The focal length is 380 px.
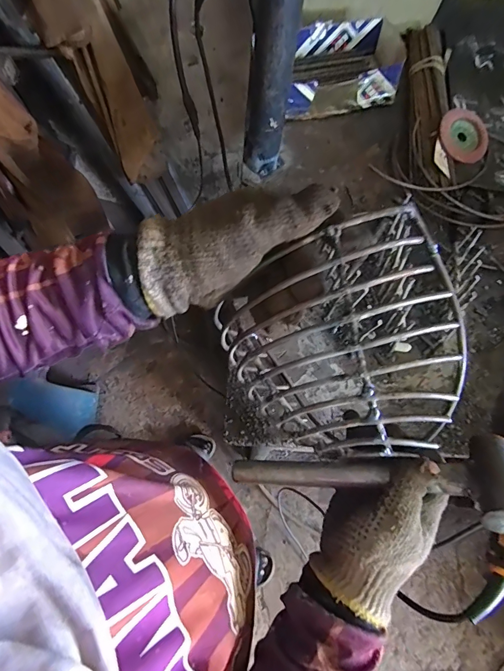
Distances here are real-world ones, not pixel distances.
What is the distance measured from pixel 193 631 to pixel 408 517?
0.17 metres

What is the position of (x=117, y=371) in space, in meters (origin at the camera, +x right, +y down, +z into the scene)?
(-0.494, 0.132, 1.400)

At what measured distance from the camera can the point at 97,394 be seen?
4.372 feet

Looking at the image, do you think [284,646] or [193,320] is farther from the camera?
[193,320]

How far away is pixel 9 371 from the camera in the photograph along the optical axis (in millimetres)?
308

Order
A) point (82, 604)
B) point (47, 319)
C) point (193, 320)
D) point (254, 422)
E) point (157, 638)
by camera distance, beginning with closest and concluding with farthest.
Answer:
point (82, 604), point (157, 638), point (47, 319), point (254, 422), point (193, 320)

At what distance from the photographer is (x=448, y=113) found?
0.58 metres

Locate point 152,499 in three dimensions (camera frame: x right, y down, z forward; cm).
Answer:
(-7.5, 12.4, 29.0)

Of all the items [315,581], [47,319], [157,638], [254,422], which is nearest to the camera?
[157,638]

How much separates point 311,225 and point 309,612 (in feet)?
0.95

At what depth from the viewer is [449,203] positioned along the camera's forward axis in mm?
576

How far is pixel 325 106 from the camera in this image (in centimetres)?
62.5

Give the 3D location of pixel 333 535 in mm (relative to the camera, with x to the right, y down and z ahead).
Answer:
(69, 169, 323)

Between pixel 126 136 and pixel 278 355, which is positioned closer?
pixel 278 355

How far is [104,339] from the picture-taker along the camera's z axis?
30.2 cm

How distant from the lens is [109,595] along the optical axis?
22.2 cm

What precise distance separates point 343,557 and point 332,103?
2.107 feet

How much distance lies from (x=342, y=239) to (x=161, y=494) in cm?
23.6

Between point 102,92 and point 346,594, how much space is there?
98.5cm

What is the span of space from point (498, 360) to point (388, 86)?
0.46m

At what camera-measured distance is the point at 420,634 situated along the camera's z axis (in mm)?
1089

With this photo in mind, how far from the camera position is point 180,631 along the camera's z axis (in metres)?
0.25

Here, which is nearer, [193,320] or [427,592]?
[427,592]
